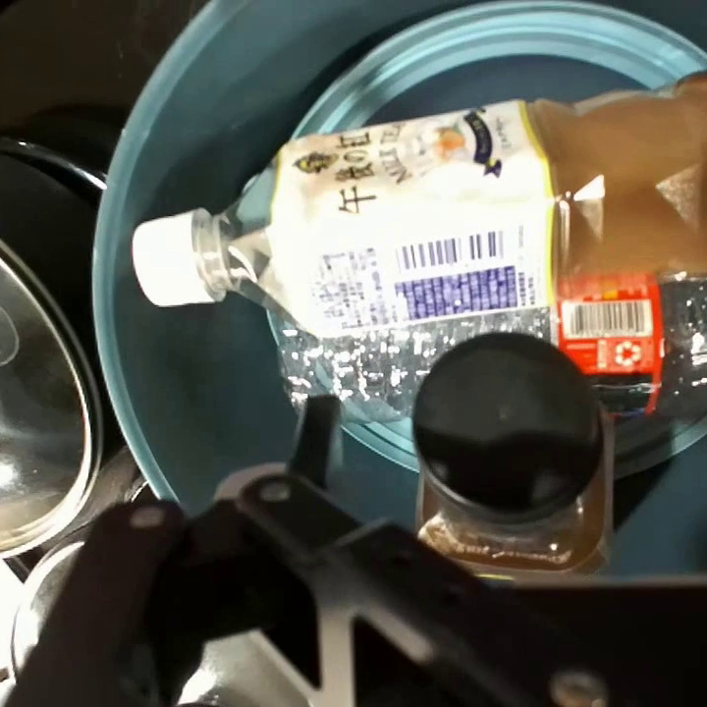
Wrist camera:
Set the gripper width for the white label @ (x=412, y=204): how wide is it? Roughly 8.9 cm.
From the camera's point of view, which is nearer: the red label @ (x=609, y=337) or the white label @ (x=412, y=204)? The white label.
